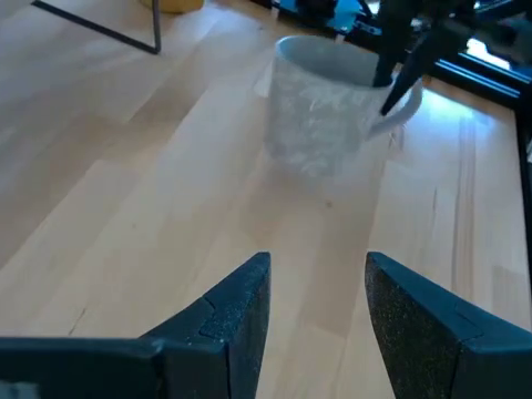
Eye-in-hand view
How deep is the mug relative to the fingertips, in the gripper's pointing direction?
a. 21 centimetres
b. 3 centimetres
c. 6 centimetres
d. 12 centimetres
a
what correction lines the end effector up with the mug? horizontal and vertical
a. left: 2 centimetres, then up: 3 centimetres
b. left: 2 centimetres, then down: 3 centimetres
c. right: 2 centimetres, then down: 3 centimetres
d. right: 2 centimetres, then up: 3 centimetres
d
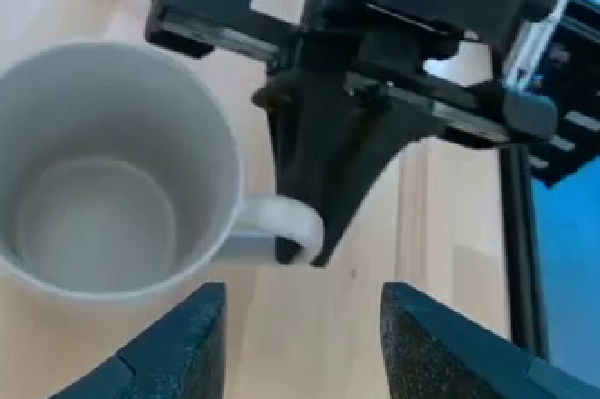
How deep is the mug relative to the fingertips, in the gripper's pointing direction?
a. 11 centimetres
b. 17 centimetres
b
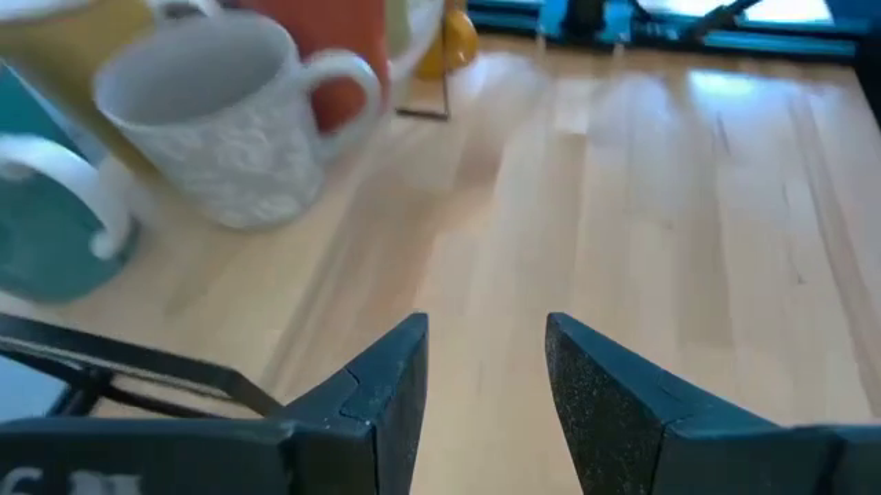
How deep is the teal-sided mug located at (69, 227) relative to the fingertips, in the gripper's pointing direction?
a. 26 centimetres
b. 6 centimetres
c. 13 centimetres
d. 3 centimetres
c
